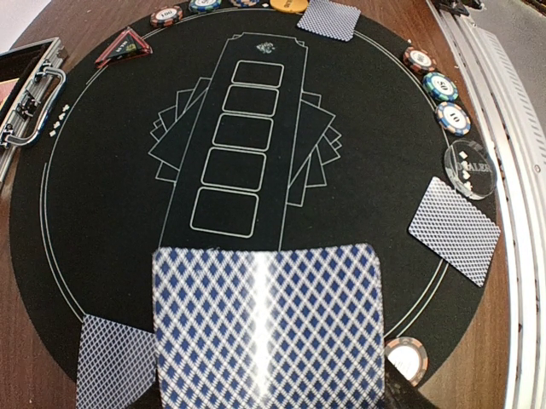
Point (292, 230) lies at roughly 20.3 centimeters from the camera.
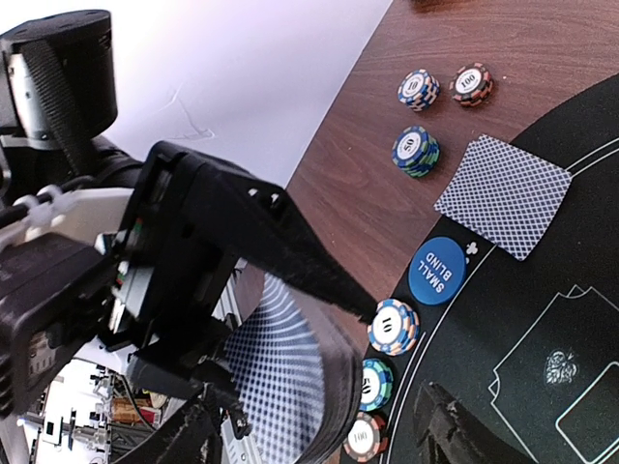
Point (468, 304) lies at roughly 19.2 centimeters from the camera.
